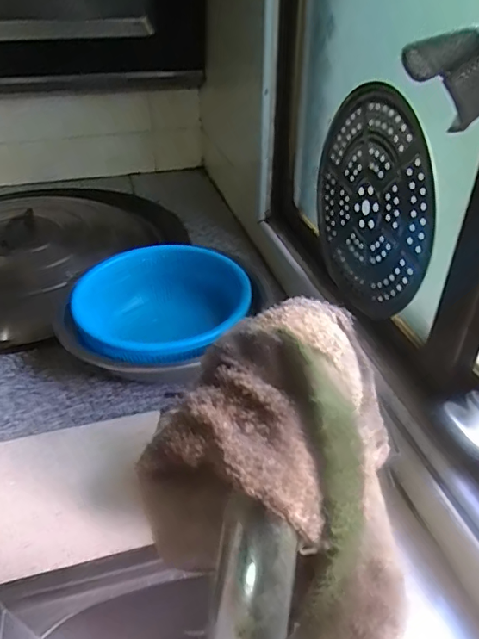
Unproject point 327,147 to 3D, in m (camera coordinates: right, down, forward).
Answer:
(0.128, -0.249, 0.695)

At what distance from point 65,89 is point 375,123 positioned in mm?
1029

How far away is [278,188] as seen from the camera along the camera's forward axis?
909 mm

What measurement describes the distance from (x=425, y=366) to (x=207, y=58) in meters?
0.996

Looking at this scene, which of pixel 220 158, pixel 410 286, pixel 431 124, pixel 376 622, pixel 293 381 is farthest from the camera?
pixel 220 158

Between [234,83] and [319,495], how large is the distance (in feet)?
4.367

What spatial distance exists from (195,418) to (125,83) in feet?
4.422

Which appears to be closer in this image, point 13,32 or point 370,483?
point 370,483

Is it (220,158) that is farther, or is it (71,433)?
(220,158)

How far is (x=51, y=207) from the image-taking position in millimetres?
1174

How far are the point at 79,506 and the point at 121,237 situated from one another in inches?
31.60

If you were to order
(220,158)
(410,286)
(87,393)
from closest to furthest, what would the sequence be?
(410,286), (87,393), (220,158)

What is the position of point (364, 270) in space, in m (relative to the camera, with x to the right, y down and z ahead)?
(0.167, -0.065, 0.640)

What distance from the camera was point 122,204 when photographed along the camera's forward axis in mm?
1247

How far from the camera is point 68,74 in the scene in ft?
4.071

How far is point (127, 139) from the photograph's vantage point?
1390 mm

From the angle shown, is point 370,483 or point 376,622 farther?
point 376,622

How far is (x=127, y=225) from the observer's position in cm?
119.5

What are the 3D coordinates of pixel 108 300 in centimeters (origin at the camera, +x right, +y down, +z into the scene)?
(-21.3, -3.0, 78.3)

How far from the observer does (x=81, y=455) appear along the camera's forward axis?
567 millimetres

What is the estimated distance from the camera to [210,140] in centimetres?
141.2

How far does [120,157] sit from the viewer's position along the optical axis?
143.0 centimetres

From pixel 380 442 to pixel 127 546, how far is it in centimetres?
31.4
